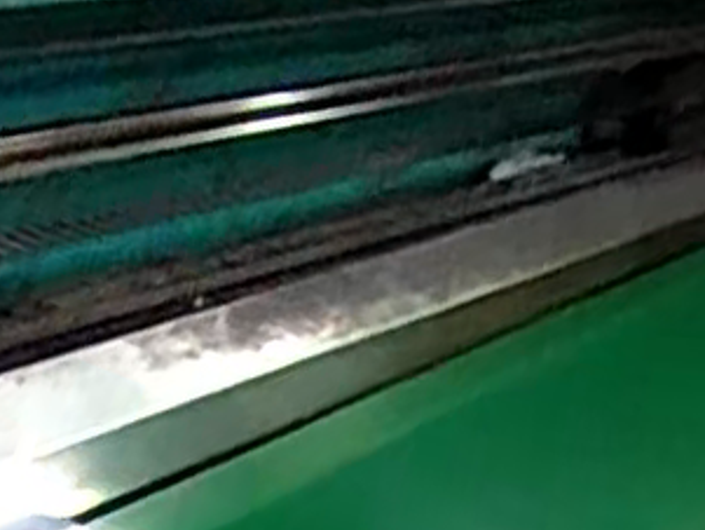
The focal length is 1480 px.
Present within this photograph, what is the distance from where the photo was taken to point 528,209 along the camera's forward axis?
3.950 feet

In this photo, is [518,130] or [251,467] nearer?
[251,467]

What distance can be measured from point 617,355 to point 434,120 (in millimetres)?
216

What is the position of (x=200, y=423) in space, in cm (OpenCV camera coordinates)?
(-8.6, 9.0, 84.0)

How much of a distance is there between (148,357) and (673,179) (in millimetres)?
600

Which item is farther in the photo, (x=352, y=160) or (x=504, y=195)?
(x=504, y=195)

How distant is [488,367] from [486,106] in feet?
0.621

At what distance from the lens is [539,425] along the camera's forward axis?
1.095m

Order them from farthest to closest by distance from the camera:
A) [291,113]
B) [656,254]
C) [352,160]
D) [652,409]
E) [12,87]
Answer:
[656,254] > [652,409] > [352,160] > [291,113] > [12,87]

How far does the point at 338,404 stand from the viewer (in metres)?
0.984

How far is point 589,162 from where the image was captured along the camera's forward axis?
1.286 m

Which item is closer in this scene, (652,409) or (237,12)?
(237,12)

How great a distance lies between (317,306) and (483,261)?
24.1cm

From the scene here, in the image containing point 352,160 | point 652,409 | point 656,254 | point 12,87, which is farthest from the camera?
point 656,254

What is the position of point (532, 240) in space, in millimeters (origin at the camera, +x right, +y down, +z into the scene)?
(141, -20, 1209)

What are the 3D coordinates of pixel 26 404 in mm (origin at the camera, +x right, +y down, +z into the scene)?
(-172, 74, 772)

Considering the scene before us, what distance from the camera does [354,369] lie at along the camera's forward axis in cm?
98.6

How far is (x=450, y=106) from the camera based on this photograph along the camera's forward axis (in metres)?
1.047

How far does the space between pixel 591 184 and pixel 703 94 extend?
0.694 feet

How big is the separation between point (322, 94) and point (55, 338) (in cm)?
21.8

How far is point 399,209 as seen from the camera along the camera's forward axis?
107.8cm

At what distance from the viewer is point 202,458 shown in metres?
0.845

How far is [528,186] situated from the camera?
121.2 cm
